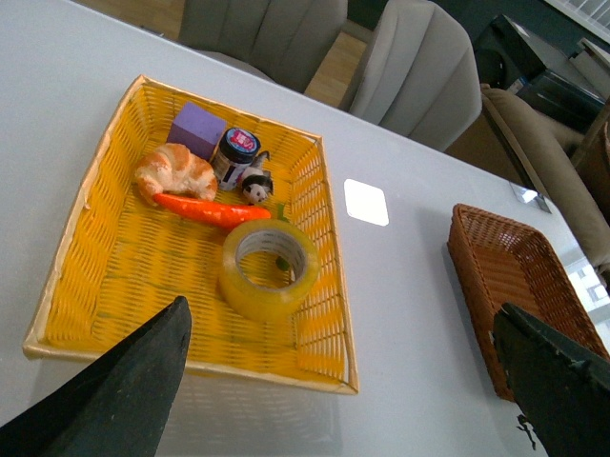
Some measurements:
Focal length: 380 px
Which one is closer to the lens, the surface at column 350, row 344 or the tape at column 269, row 271, in this image?
=> the surface at column 350, row 344
Tell me the distance between the camera and the surface at column 293, row 262.
=> approximately 46.2cm
Please estimate how far the surface at column 350, row 344 lies from the tape at column 269, row 271.
=> approximately 13.7cm
Can you measure the surface at column 483, row 230 to the surface at column 293, row 262?
=> approximately 43.4cm
What's the 3D distance the surface at column 145, row 142 to the surface at column 530, row 196?
=> approximately 95.2cm
Is the camera more than 60cm away from the surface at column 130, row 194? Yes or no?
=> no
I need to know which of the surface at column 160, row 142 and the surface at column 483, row 230 is farther from the camera.
=> the surface at column 483, row 230
